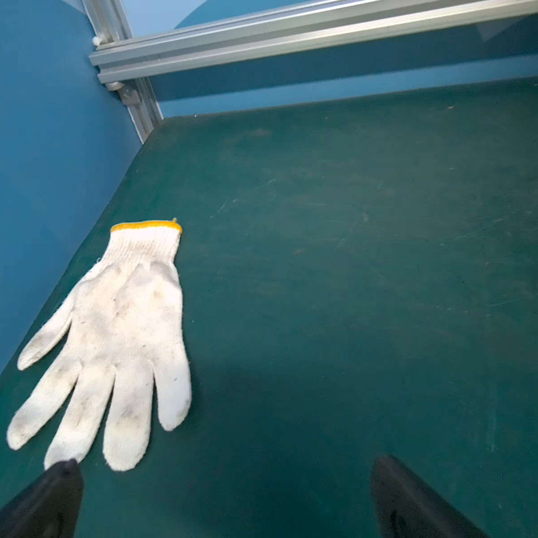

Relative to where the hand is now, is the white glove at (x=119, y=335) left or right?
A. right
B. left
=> B. left
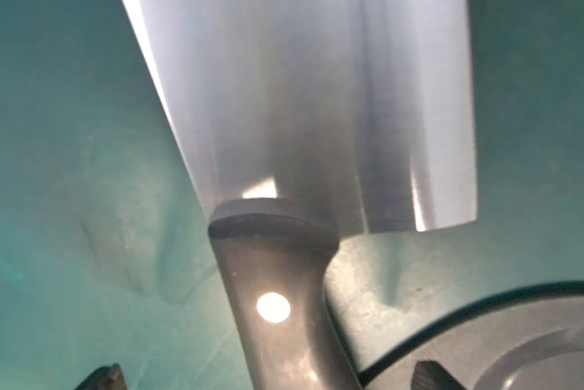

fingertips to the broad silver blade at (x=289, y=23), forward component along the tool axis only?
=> 2.0 centimetres
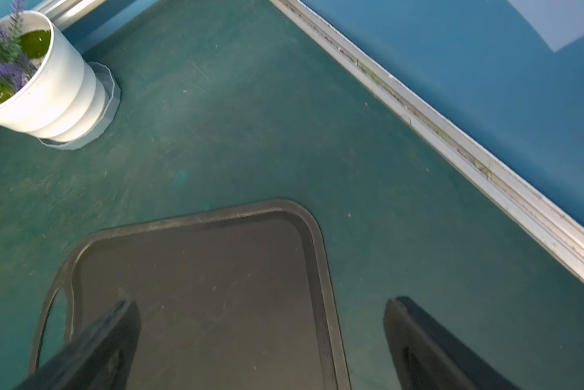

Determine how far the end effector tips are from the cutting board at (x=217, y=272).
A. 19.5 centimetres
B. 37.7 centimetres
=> A. 19.5 centimetres
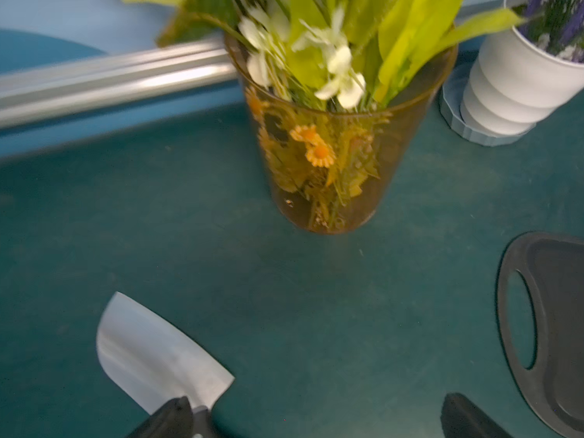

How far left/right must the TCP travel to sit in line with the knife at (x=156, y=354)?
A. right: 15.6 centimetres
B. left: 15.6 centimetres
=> B. left: 15.6 centimetres
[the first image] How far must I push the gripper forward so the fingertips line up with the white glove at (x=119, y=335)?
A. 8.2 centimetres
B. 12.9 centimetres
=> B. 12.9 centimetres
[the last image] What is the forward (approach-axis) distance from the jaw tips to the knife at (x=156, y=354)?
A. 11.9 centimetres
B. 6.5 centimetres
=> A. 11.9 centimetres
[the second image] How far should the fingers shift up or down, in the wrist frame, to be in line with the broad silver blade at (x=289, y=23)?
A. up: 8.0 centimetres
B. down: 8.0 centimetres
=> A. up: 8.0 centimetres
